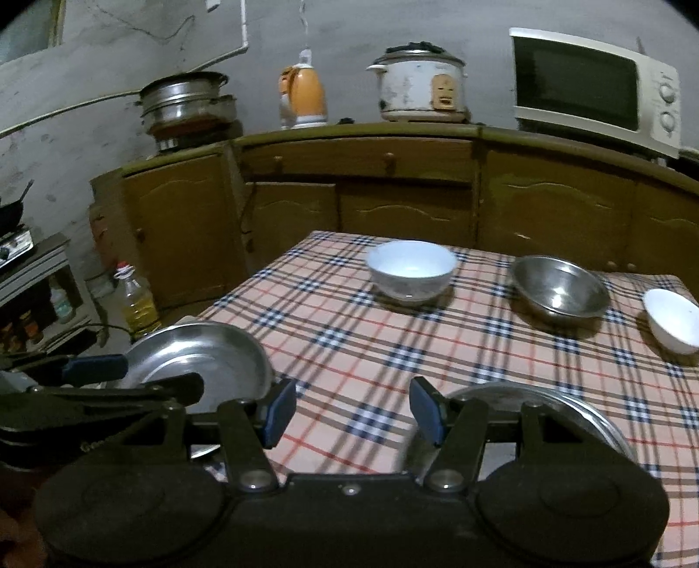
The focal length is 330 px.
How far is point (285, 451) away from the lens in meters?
0.274

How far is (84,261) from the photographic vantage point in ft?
4.643

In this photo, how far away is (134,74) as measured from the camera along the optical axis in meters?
1.281

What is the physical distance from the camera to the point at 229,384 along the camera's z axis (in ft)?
1.119

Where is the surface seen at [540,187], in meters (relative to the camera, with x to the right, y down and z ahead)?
(0.414, -0.263, 0.592)

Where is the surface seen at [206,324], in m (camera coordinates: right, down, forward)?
(-0.186, 0.022, 0.392)

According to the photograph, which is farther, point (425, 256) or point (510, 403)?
point (425, 256)

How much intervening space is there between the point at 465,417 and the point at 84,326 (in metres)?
1.490

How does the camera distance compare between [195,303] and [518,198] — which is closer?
[518,198]

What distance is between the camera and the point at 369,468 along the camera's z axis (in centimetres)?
25.5

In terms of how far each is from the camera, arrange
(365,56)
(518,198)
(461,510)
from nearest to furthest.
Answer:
(461,510), (518,198), (365,56)

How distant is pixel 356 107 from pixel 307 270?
95.6 centimetres

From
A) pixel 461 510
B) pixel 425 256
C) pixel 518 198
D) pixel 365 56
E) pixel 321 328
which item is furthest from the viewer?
pixel 365 56

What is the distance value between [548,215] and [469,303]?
36.9 centimetres

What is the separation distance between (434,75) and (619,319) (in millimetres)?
744

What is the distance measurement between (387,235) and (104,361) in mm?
765

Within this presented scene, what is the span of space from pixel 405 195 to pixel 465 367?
547mm

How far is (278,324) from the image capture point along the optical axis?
0.437 m

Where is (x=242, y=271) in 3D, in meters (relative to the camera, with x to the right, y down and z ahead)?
(-0.403, -0.132, 1.163)

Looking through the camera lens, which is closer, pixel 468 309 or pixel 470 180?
pixel 468 309

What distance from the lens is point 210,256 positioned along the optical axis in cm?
109.4

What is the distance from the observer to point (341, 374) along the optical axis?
356 mm

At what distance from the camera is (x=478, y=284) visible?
0.493 meters
